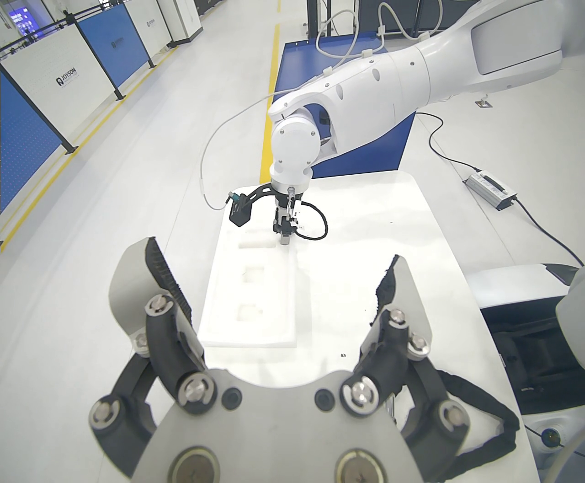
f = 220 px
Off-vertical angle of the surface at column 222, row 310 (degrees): 83
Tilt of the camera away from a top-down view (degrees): 37
